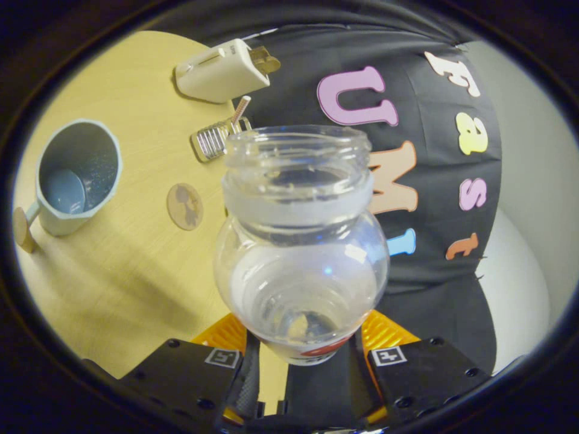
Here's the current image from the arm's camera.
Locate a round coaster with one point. (185, 207)
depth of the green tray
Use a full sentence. I'd need a view that shows the green tray, and this one doesn't.
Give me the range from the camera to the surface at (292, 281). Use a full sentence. The surface at (292, 281) sits 6.5 cm from the camera.
